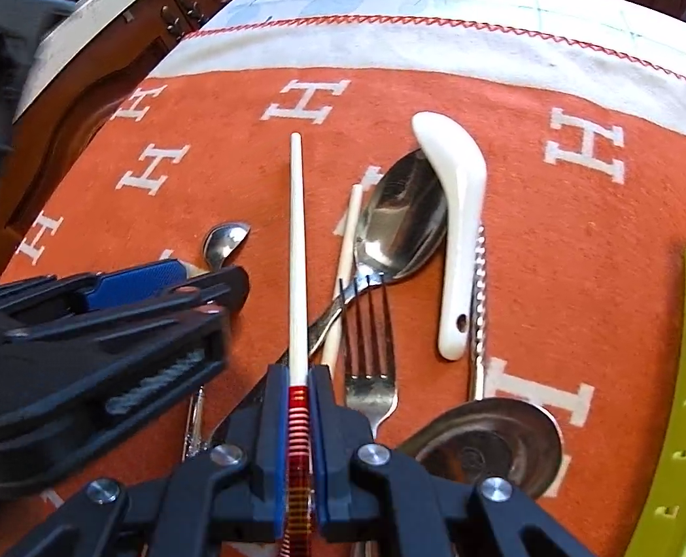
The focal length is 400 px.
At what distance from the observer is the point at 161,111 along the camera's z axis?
28.3 centimetres

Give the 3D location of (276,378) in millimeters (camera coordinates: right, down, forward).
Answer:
(-19, 29, 111)

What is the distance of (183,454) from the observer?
0.15 metres

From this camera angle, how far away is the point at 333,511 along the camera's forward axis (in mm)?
70

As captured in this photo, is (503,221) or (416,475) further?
(503,221)

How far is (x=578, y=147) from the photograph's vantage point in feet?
0.59

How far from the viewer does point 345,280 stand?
6.81 inches

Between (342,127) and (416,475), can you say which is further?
(342,127)

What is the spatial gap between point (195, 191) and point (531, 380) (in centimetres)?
20.5

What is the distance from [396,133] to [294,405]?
0.16m

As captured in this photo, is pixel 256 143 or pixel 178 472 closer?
pixel 178 472

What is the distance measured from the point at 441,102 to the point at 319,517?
216 millimetres

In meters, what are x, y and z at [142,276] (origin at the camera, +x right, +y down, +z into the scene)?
(-0.092, -0.001, 0.168)

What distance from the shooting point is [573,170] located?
17.4 cm

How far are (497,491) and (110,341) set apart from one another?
0.313ft

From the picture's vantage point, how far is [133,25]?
13.98 inches

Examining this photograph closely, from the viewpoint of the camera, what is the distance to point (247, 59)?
0.29 meters

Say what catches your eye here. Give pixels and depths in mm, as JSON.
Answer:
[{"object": "round ladle bowl", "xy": [485, 443], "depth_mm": 115}, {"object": "fork", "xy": [371, 345], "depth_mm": 158}, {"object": "serrated knife", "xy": [480, 312], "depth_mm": 152}, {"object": "chopstick", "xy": [295, 247], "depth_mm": 158}, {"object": "white ceramic spoon", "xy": [456, 214], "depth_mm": 156}, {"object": "big spoon", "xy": [400, 221], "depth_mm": 164}]
